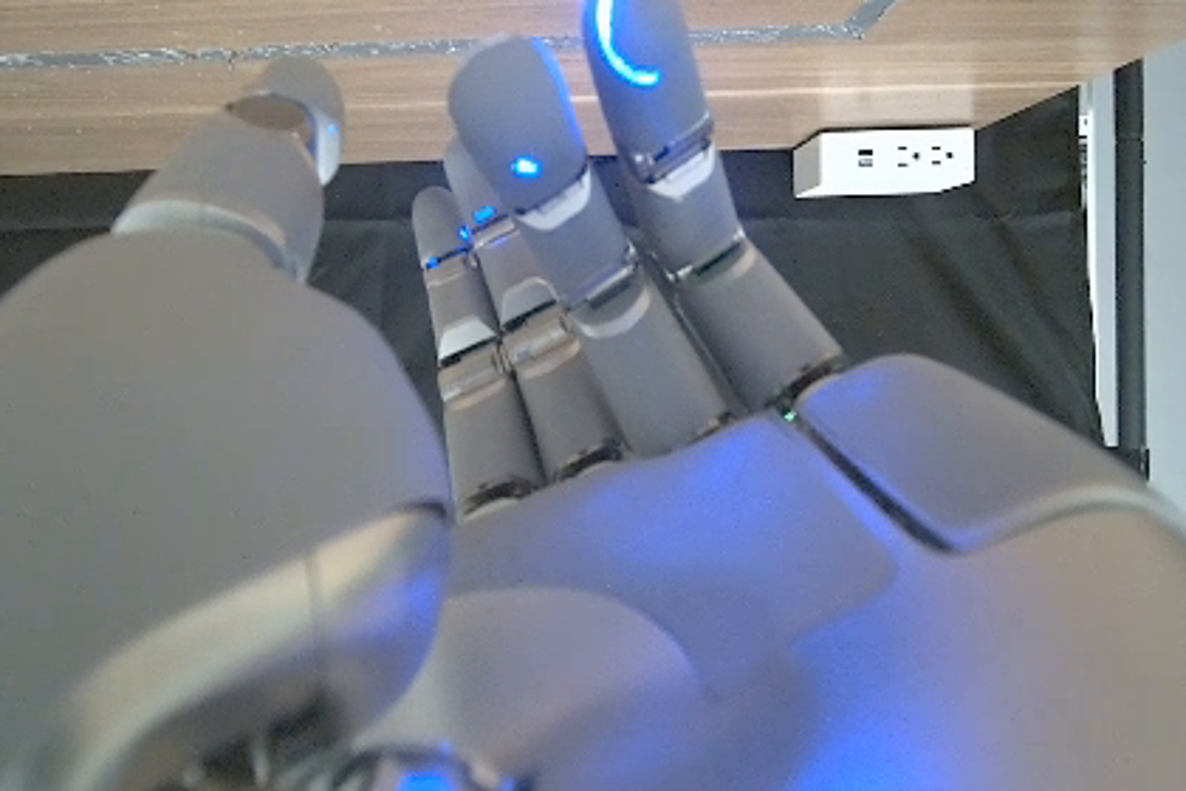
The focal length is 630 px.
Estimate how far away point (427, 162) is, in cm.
61.6
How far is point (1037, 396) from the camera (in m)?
0.583
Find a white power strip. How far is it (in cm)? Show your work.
Pixel: (859, 162)
Endpoints: (794, 165), (971, 159)
Size in the image = sqrt((971 - 794)**2 + (165 - 159)**2) = 177 px
Real size ~ 15.2 cm
Depth = focal length * real size / size in the image = 630 * 15.2 / 177 = 54.1 cm
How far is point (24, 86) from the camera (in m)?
0.393
